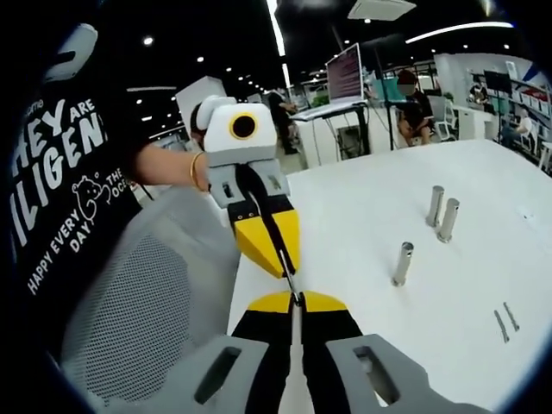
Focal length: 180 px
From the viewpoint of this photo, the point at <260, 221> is 0.127 m away.
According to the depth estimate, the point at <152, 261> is 0.199 m from the camera.
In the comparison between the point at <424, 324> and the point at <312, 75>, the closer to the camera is the point at <424, 324>.
